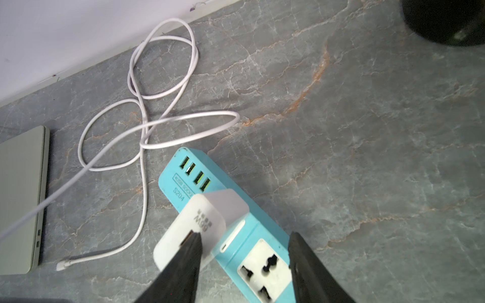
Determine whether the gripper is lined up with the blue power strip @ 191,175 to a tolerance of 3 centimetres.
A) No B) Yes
A

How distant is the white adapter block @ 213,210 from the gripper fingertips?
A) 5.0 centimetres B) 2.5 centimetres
B

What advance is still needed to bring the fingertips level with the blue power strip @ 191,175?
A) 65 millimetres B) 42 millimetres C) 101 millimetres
A

